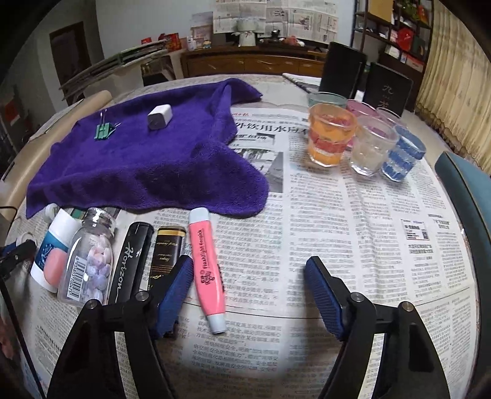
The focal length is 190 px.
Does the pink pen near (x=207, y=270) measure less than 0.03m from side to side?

Yes.

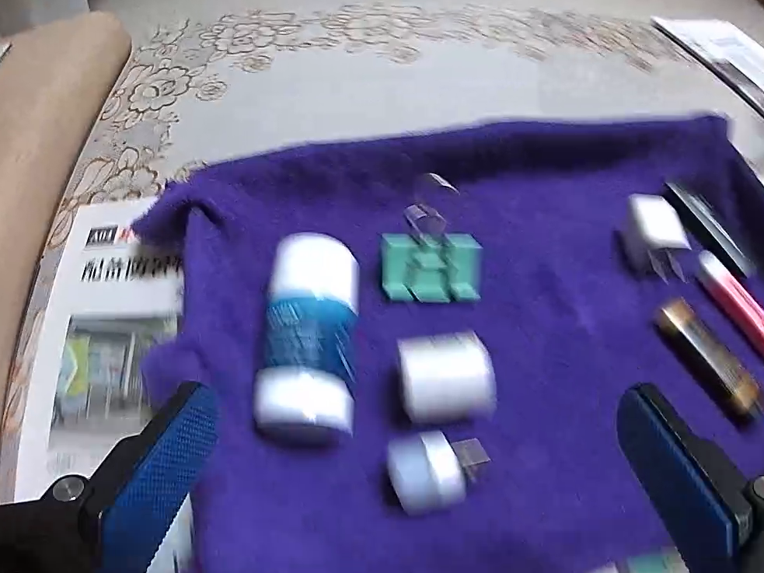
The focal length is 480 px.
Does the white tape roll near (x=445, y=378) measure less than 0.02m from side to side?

No.

